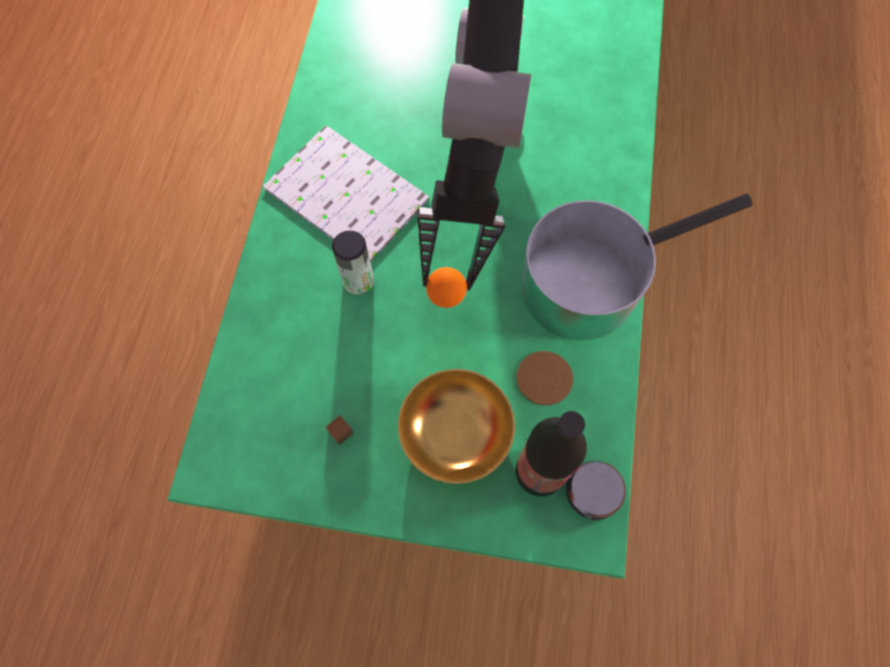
distance from camera to the bottle at (552, 454) (meters)?
Answer: Somewhere near 0.88 m.
From the surface at (511, 649), how far is the bowl at (456, 426) (meters)?
Answer: The distance is about 0.76 m.
How far away from the viewer does the book at (346, 191) sit (meters)?
Answer: Depth: 1.27 m.
What distance is the pot at (597, 264) from the camera at (meters)?
Answer: Approximately 1.22 m.
Can you estimate how far the pot at (597, 264) is from the bottle at (552, 454) (meters)?
Answer: Estimated: 0.45 m.
Depth estimate for the bowl at (456, 426), please. In meters, please.
Answer: About 1.12 m.
Out of the surface at (832, 299) and the surface at (566, 391), which one is the farther away?
Answer: The surface at (832, 299) is further away.
